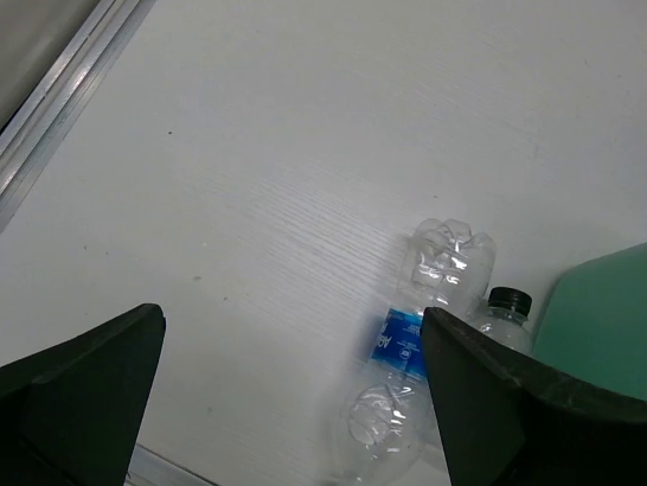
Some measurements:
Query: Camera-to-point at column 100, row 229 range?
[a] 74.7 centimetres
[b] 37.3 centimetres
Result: [b]
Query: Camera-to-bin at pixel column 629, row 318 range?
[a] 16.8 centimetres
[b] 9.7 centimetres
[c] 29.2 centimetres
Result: [c]
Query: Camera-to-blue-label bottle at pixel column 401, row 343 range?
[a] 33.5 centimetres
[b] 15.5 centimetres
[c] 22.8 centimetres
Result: [a]
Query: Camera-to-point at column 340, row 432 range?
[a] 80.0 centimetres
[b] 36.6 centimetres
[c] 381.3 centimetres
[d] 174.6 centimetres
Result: [b]
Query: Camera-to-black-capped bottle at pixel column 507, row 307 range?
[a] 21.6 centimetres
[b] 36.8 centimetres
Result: [b]
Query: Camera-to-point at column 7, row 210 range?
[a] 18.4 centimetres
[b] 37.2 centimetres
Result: [b]
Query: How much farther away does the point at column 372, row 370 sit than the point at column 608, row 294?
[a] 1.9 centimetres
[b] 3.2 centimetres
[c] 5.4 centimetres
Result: [c]
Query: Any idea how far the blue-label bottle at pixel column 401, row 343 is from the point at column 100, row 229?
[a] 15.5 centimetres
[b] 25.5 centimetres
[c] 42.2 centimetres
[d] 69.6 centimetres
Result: [b]
